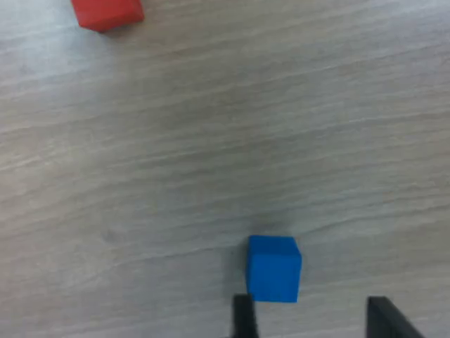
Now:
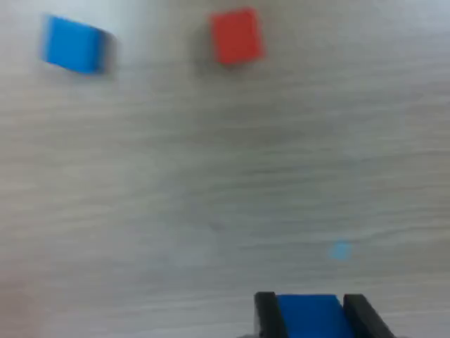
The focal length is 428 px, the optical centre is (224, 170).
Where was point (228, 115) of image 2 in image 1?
[117, 97]
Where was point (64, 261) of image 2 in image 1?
out of view
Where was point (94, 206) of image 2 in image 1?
out of view
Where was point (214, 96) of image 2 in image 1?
[96, 73]
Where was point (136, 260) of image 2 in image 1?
[26, 285]
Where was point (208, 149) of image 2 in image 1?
[97, 141]
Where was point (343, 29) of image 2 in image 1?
out of view
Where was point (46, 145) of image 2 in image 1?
out of view
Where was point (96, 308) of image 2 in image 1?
out of view
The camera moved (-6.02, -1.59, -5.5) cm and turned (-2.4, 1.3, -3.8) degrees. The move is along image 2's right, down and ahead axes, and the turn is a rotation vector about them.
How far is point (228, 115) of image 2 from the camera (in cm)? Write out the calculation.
Same point in image 1: (117, 97)
Lens distortion: small
With the camera's turn undone = (117, 97) rotated by (2.4, -1.3, 3.8) degrees = (111, 71)
Shift in x = 111 - 228 = -117 px
Pixels from centre = 111 - 224 = -113 px
Depth = (focal length * move right - pixels from centre * move ahead) / shift = (428 * (-6.02) - (-113) * (-5.5)) / (-117) = (-2576.56 - 621.5) / (-117) = -3198.06 / (-117) = 27.3 cm
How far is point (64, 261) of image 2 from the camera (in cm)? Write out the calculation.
Same point in image 1: out of view, so can't triangulate
Depth ~ 30.2 cm
